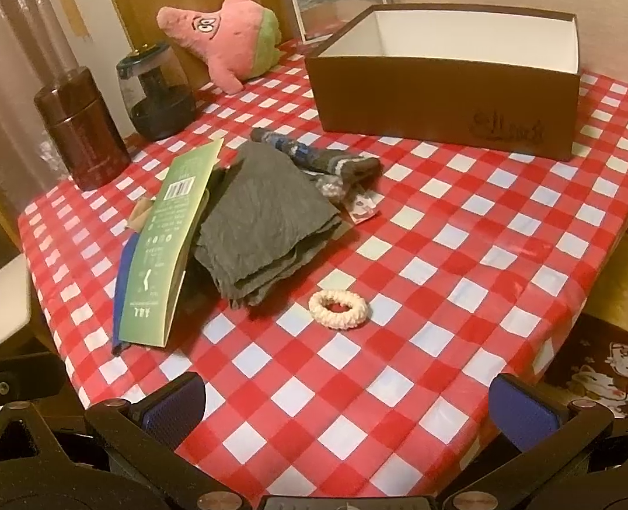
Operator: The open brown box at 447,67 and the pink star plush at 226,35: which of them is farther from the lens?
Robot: I'd go with the pink star plush.
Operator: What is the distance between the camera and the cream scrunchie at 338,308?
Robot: The cream scrunchie at 338,308 sits about 39 cm away.
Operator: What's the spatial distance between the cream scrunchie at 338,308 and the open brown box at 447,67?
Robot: Just about 29 cm.
